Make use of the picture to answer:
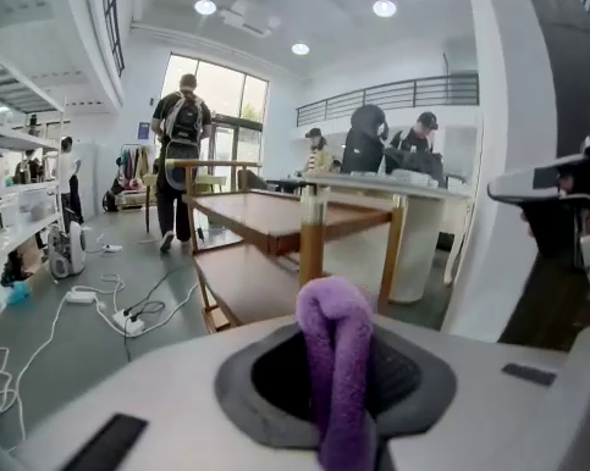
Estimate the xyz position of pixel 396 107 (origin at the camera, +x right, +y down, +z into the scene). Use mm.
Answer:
(2270, -3033, 3323)

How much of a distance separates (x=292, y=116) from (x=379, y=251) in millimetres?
6554

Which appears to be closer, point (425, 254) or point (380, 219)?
point (380, 219)

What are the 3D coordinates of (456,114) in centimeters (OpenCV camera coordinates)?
(317.8, -251.5, 239.9)

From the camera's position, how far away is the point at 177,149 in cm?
144.6

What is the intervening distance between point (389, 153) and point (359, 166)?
238 mm

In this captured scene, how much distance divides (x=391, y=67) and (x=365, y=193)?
5286mm

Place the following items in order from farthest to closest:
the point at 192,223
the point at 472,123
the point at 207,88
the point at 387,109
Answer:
the point at 207,88 > the point at 387,109 > the point at 472,123 > the point at 192,223

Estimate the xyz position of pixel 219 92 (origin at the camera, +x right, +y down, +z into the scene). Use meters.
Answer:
(-2.301, -3.962, 4.329)

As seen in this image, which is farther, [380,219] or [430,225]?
[430,225]

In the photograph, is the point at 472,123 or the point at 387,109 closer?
the point at 472,123

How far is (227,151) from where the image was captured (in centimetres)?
511.7

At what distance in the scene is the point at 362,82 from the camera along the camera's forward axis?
12.426ft

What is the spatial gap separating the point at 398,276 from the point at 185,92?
2.429 m

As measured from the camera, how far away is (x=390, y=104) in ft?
11.206

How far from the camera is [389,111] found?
3459mm

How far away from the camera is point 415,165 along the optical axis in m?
0.810

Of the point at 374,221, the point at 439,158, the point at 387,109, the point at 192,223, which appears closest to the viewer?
the point at 374,221

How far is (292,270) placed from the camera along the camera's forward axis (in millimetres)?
604

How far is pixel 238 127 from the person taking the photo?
503.0cm

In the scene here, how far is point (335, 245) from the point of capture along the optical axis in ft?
1.864

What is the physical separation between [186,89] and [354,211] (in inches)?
82.03

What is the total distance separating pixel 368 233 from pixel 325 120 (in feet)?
18.485
